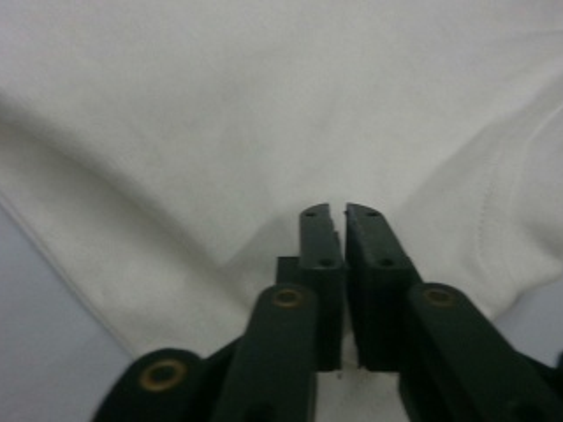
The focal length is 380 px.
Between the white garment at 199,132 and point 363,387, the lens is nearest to point 363,387.
